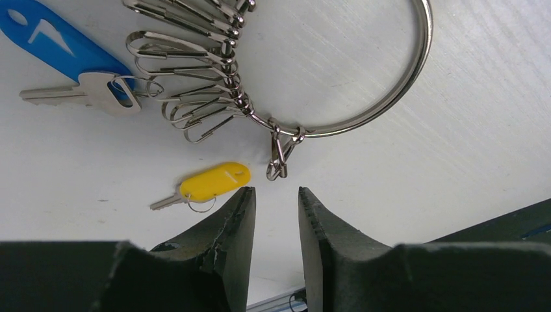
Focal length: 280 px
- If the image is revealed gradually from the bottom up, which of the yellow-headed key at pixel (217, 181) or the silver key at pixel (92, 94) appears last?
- The silver key.
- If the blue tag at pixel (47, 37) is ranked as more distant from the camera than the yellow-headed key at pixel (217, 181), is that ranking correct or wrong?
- Wrong.
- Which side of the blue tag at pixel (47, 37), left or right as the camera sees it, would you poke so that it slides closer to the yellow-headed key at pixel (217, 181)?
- Left.
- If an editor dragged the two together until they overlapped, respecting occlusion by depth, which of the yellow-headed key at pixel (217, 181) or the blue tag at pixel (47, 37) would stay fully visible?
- The blue tag.
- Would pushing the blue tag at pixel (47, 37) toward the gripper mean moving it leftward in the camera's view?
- No.
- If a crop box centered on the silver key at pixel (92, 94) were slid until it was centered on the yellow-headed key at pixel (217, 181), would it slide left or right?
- Right.
